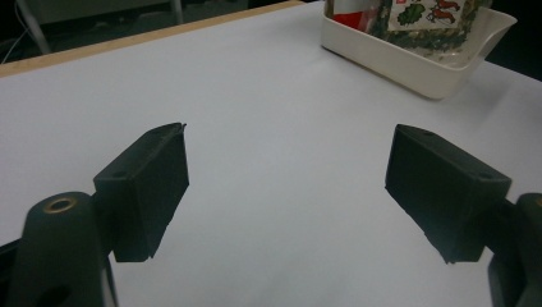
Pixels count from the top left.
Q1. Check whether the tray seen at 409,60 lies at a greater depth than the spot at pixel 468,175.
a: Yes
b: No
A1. a

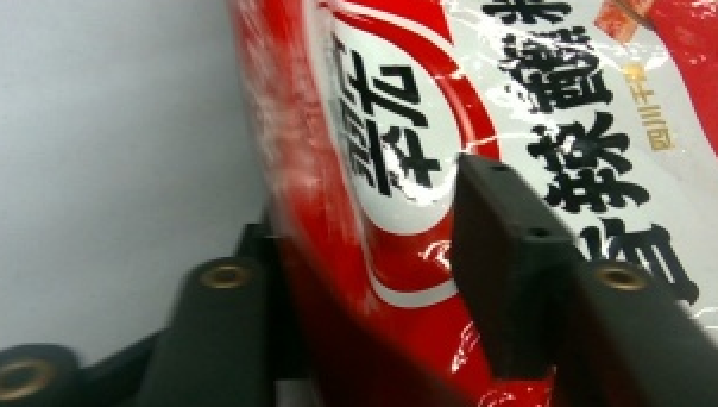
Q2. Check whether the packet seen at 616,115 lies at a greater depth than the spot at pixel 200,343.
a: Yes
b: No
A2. a

